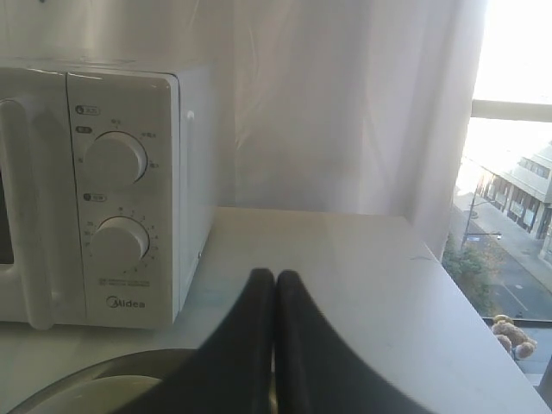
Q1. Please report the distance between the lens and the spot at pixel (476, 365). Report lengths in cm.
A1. Somewhere near 38.4 cm.

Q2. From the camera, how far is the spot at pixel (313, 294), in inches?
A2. It's about 19.1 in away.

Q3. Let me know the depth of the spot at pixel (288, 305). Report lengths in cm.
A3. 9.4 cm, roughly.

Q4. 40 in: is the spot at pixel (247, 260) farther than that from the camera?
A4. no

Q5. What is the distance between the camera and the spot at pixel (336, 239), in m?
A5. Somewhere near 0.629 m.

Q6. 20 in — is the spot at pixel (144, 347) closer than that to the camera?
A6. yes

